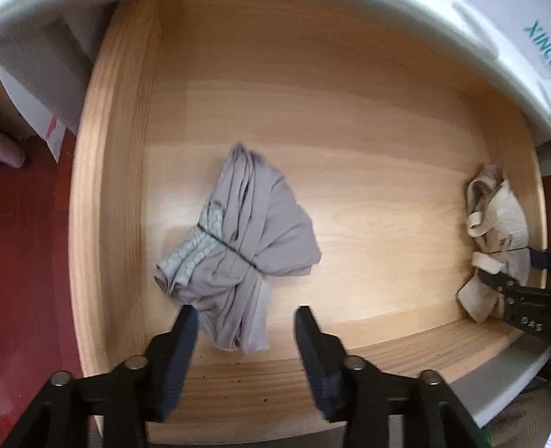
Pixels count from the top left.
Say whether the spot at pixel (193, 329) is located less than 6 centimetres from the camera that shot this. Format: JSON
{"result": false}
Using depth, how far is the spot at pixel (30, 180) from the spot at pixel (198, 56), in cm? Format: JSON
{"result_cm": 52.3}
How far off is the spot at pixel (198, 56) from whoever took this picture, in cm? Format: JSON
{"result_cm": 16.2}
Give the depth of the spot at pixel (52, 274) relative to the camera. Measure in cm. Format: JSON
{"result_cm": 39.2}
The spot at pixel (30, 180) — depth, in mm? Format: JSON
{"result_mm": 390}
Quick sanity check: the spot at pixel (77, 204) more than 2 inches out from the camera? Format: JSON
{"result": true}
